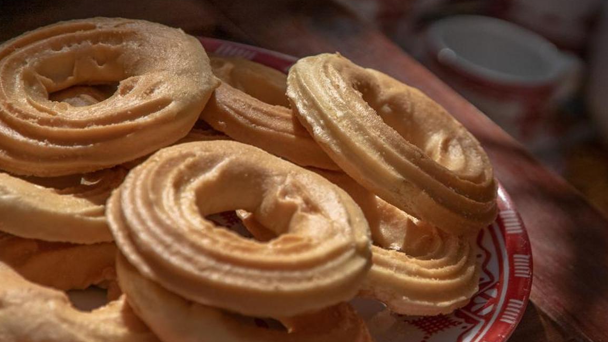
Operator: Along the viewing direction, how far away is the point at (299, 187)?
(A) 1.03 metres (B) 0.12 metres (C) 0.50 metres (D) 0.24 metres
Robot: C
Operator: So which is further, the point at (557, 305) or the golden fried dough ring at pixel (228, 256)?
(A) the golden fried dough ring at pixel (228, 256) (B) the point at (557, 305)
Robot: B
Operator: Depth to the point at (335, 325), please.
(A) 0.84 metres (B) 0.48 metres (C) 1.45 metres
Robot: B
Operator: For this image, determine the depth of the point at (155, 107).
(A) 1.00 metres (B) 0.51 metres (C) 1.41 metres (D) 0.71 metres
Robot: B
